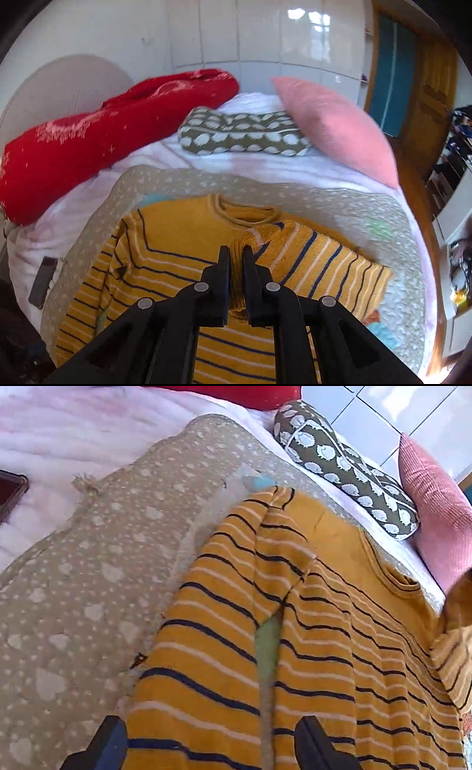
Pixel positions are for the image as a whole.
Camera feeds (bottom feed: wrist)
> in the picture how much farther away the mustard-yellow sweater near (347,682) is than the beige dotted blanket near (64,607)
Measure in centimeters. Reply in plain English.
7.5 cm.
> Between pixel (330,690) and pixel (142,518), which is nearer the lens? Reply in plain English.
That would be pixel (330,690).
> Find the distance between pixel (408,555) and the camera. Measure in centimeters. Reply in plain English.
Depth: 75.1 cm.
